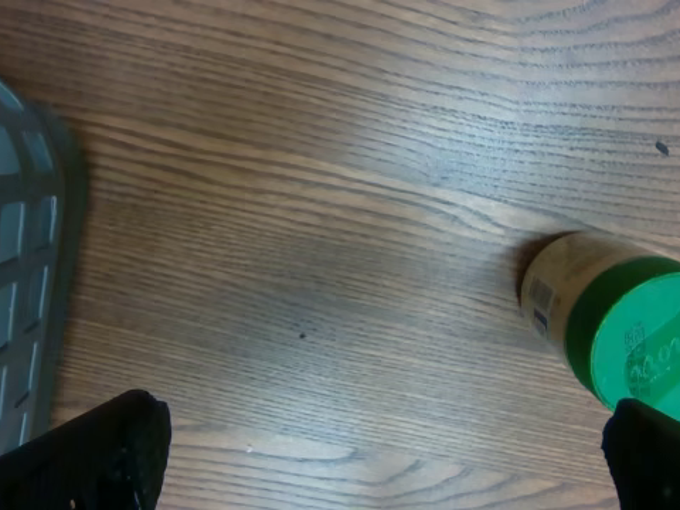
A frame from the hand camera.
<question>Which way should the gripper move sideways to back away from the barcode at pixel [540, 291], left or right, from the camera's view?
A. left
B. right</question>
<answer>A</answer>
<question>Which side of the green-lid jar, right or left from the camera's view, can a gripper come in from sideways with no risk of bumping the barcode?
A. left
B. right</question>
<answer>B</answer>
<question>With sorted(objs, key=lambda o: o.x), would the green-lid jar appear before or after a detection at the image's centre column?
A. before
B. after</question>
<answer>B</answer>
